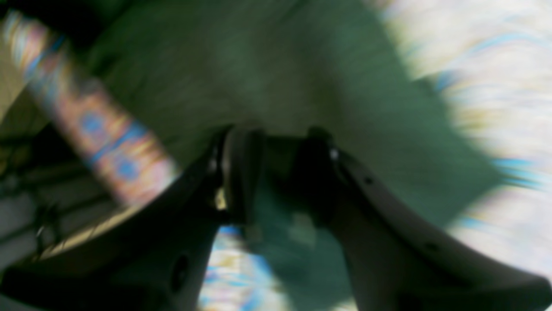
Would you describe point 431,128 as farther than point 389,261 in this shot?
Yes

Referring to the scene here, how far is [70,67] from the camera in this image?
6.71 inches

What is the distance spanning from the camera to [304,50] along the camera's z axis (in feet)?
0.52

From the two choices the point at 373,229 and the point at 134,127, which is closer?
the point at 373,229

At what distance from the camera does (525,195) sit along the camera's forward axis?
0.15 metres

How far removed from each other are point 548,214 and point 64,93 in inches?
13.68

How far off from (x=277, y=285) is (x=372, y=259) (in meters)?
0.13

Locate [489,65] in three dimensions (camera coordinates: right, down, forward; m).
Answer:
(0.134, -0.056, 0.146)

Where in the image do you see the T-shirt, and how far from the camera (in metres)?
(280,65), 0.159 metres

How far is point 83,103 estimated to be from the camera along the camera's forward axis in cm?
17.2

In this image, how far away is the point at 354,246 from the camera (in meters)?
0.08

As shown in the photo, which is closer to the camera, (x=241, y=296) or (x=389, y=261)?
(x=389, y=261)

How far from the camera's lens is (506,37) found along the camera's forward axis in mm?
143

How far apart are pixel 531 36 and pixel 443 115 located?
0.07 meters

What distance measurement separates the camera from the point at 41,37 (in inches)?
6.58

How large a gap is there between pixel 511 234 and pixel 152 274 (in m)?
0.22

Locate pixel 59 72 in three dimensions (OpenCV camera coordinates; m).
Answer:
(-0.157, -0.060, 0.170)

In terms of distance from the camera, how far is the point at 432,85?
5.93 inches
